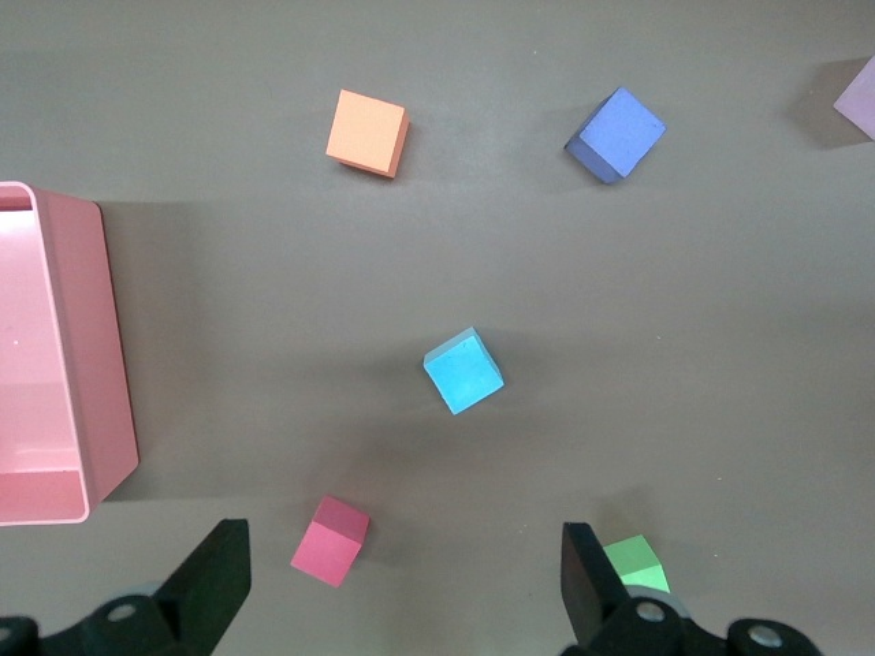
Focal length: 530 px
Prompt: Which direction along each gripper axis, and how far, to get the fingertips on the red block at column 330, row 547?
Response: 109 mm left, 199 mm down, 382 mm forward

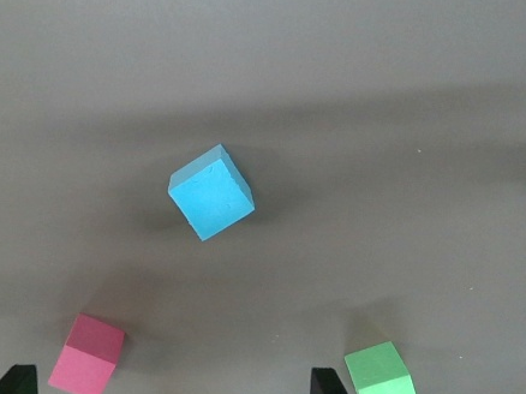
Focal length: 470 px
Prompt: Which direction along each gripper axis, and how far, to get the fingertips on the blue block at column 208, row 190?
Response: 12 mm right, 50 mm up, 267 mm forward

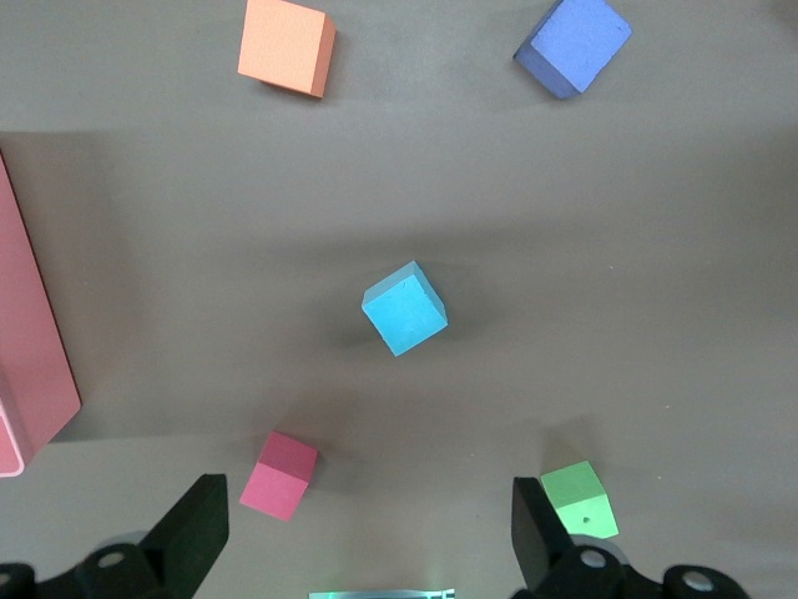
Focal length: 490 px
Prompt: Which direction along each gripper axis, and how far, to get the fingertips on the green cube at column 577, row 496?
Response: 202 mm right, 180 mm down, 351 mm forward

